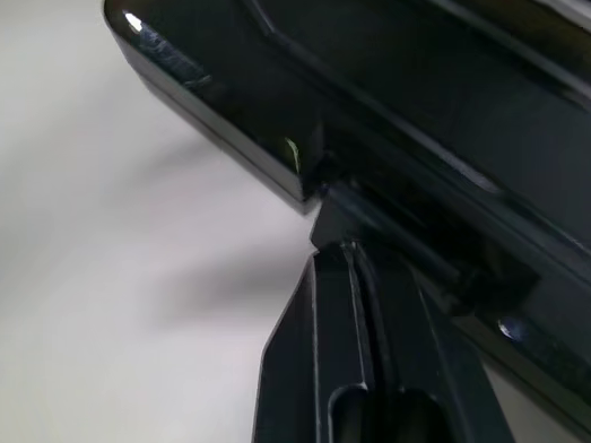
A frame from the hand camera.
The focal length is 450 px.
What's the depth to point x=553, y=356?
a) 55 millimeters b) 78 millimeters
b

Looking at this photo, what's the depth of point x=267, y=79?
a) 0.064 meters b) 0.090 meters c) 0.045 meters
b

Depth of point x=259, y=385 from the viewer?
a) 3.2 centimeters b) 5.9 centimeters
b

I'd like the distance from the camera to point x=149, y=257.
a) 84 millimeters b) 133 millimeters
b

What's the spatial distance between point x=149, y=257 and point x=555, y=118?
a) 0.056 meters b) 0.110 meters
b

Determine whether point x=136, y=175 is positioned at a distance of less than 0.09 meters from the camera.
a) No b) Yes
a

